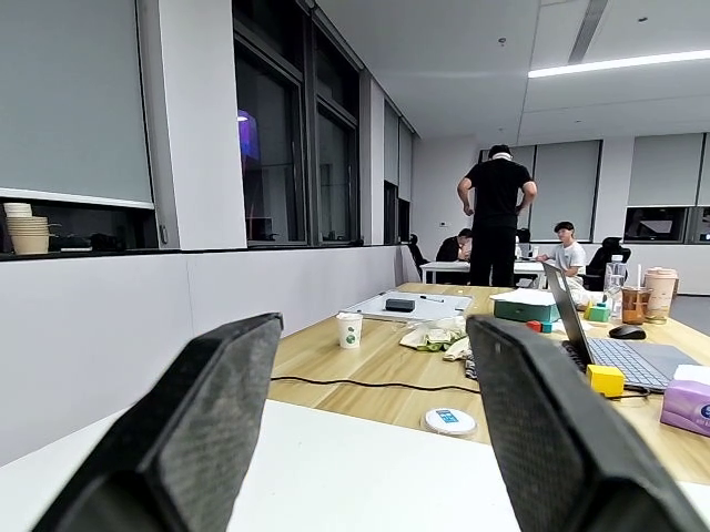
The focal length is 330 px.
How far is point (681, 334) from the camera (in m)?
0.956
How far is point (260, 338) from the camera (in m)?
0.083
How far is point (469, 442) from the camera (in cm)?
44.4
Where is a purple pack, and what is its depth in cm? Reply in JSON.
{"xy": [686, 401], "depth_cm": 49.9}
